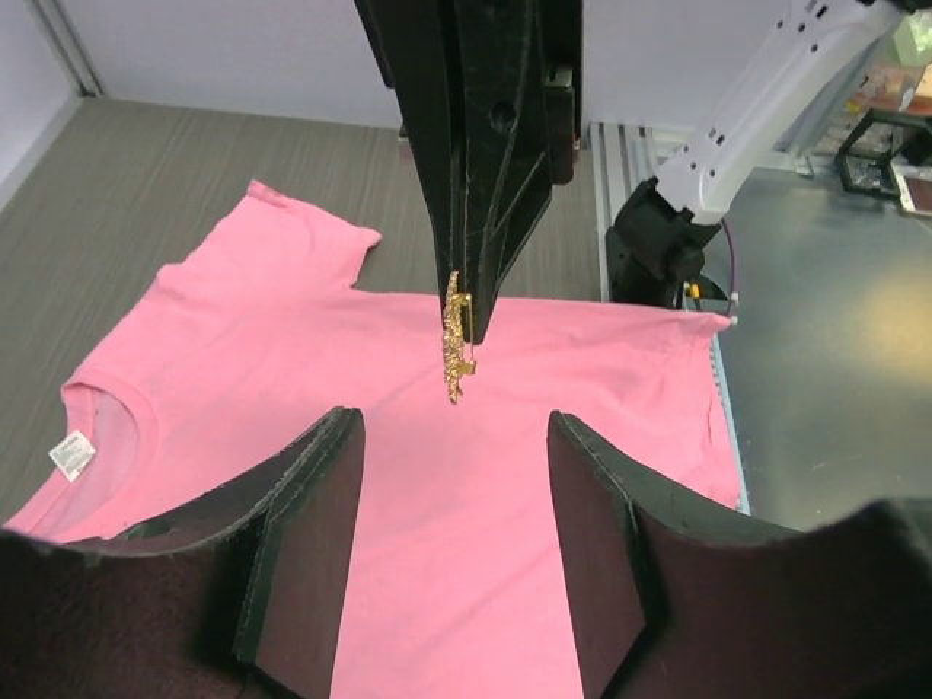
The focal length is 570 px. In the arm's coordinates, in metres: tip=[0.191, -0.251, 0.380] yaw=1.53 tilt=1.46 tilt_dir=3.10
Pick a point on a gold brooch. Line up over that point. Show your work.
Gold brooch: pixel (457, 367)
Spot straight below the gripper: (448, 628)
Gap right in the picture: about 0.001 m
Gap up in the picture: about 0.037 m
Picture right, in the arm's axes = (cos(yaw), sin(yaw)) = (cos(1.53), sin(1.53)) = (0.041, 0.999)
Picture up, in the arm's axes = (-sin(yaw), cos(yaw)) = (-0.999, 0.041)
Move = gap right * picture right + gap up * picture up = 0.001 * (0.041, 0.999) + 0.037 * (-0.999, 0.041) = (-0.037, 0.003) m
Target = tip + move = (0.191, -0.251) + (-0.037, 0.003) = (0.154, -0.248) m
Length of the move = sqrt((-0.037)^2 + 0.003^2) = 0.037 m
Lined up before moving (within 0.02 m)? 0.037 >= 0.02, so no
